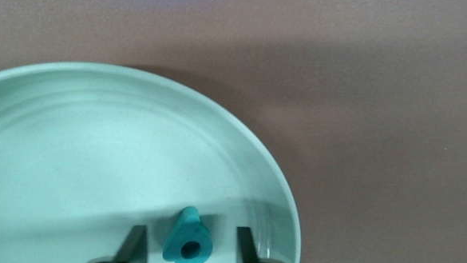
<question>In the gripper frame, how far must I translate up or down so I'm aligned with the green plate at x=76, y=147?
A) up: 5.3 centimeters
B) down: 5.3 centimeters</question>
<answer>A</answer>
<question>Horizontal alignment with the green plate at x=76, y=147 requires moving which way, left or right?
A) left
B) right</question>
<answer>A</answer>
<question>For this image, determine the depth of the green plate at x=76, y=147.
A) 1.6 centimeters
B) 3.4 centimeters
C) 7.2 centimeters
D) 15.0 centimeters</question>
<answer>D</answer>
